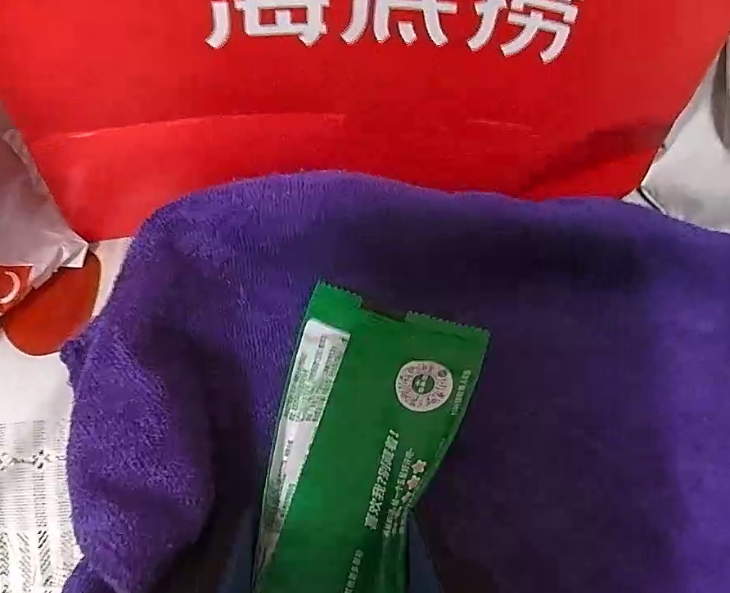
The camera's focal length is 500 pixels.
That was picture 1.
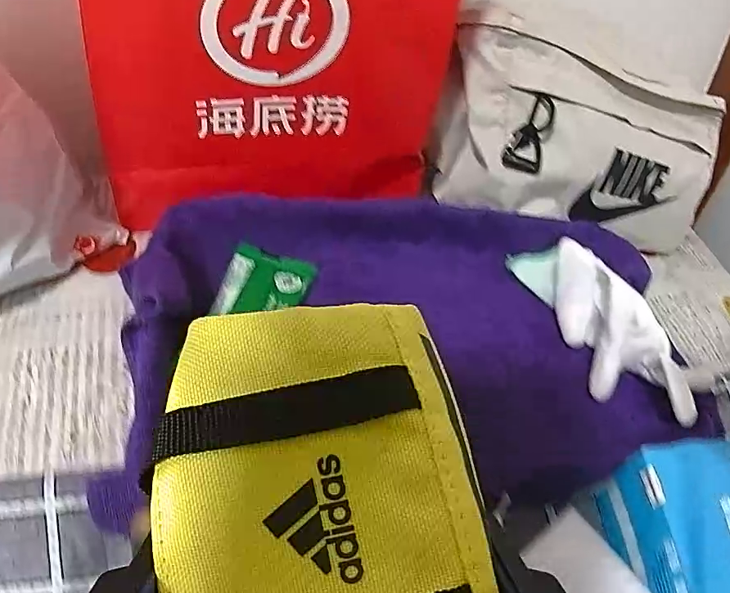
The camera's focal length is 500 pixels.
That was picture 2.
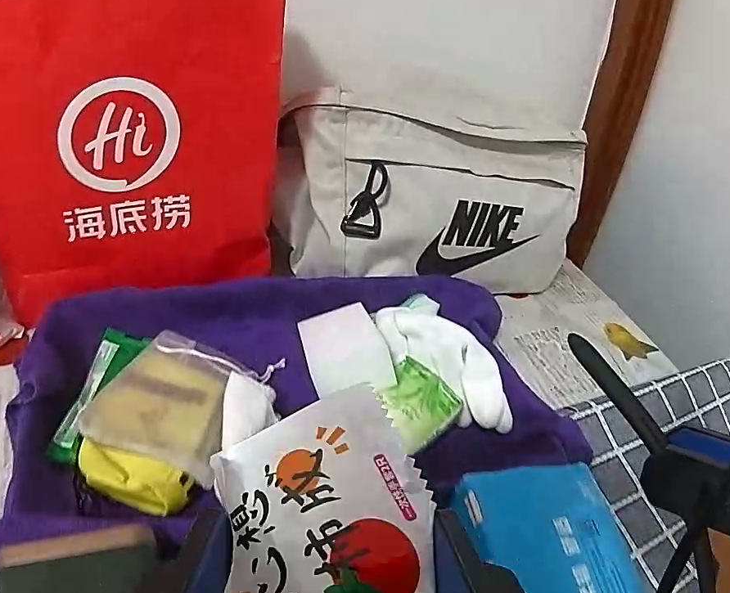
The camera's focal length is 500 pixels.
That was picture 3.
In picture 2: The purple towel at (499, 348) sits 32cm from the camera.
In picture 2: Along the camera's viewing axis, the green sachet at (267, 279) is 32cm out.
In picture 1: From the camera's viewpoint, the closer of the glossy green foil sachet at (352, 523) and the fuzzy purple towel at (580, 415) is the glossy green foil sachet.
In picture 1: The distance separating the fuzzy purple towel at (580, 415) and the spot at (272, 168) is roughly 13cm.
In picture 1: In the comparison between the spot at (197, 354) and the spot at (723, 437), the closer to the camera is the spot at (197, 354).
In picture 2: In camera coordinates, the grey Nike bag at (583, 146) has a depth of 37cm.
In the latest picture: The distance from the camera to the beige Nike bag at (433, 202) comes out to 43cm.
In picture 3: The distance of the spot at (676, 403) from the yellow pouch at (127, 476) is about 45cm.
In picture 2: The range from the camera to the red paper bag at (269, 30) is 27cm.
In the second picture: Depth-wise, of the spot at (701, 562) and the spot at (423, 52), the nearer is the spot at (701, 562).
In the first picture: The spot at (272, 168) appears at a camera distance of 15cm.
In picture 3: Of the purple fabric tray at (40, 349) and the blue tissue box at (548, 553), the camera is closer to the blue tissue box.
